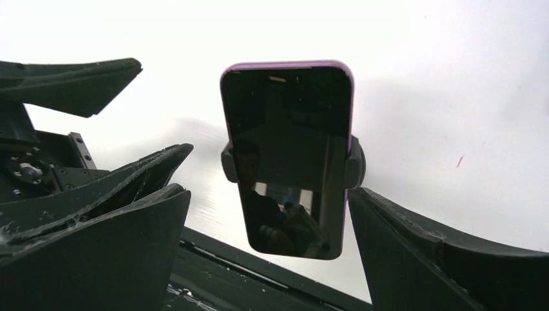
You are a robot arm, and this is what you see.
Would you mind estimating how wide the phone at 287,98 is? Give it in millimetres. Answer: Around 70 mm, I'd say.
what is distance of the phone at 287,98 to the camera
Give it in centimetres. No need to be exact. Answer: Depth: 15 cm.
